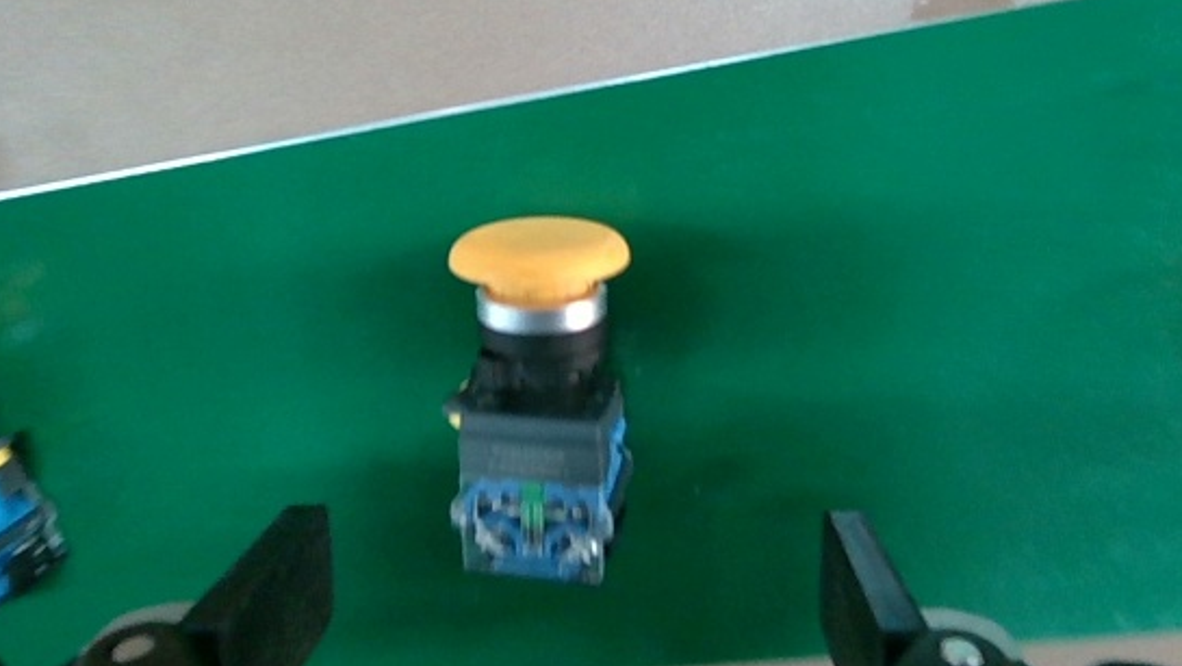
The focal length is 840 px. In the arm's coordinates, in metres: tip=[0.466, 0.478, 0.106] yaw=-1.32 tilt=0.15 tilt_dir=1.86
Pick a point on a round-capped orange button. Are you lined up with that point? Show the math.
Round-capped orange button: pixel (536, 398)
Where the gripper would land: (589, 518)
Offset right in the image ~ -0.012 m
Offset up in the image ~ 0.024 m
Image right, in the arm's axes = (cos(yaw), sin(yaw)) = (cos(-1.32), sin(-1.32)) = (0.248, -0.969)
Image up, in the arm's axes = (-sin(yaw), cos(yaw)) = (0.969, 0.248)
Move = offset right * image right + offset up * image up = -0.012 * (0.248, -0.969) + 0.024 * (0.969, 0.248) = (0.020, 0.018) m
New position = tip + move = (0.466, 0.478) + (0.020, 0.018) = (0.486, 0.496) m
Distance to move = sqrt(0.020**2 + 0.018**2) = 0.027 m
Lined up (within 0.02 m)? 0.027 >= 0.02, so no
